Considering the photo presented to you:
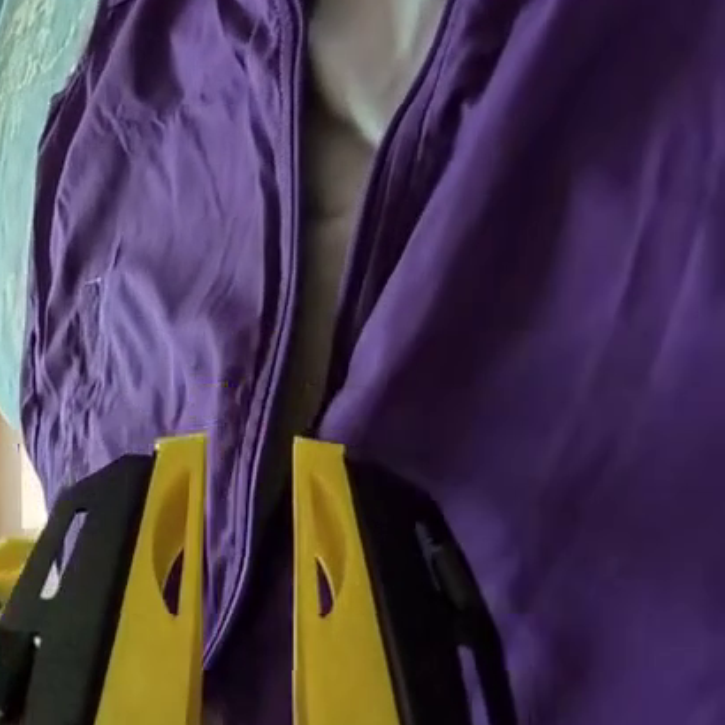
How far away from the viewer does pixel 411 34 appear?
0.666ft

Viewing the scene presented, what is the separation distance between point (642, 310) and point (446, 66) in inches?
4.54

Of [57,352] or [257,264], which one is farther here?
[57,352]

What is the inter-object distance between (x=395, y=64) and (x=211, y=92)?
0.135 metres

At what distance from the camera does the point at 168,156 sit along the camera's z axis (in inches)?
12.20

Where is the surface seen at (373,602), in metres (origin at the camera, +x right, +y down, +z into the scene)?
(0.003, 0.039, 0.076)

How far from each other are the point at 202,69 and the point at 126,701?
34.4 cm

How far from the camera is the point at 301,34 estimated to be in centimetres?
23.2

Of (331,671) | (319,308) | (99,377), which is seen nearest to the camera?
(331,671)

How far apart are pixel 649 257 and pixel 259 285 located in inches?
6.72

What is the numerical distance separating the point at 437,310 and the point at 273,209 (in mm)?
109

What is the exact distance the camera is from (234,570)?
9.37 inches

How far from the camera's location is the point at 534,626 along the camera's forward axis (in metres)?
0.165

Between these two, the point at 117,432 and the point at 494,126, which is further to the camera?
the point at 117,432

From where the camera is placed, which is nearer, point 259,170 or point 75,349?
point 259,170

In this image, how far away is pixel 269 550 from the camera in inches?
9.34

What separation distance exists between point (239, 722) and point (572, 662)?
0.197m

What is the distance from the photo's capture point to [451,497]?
18.5cm

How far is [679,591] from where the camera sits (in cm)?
14.1

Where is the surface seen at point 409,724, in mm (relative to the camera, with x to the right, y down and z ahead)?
(9, 49, 57)

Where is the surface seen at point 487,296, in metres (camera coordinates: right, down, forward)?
(0.045, -0.024, 0.181)

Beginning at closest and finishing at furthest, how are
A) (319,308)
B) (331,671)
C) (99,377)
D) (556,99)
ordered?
(331,671), (556,99), (319,308), (99,377)

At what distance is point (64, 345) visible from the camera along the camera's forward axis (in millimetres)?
380
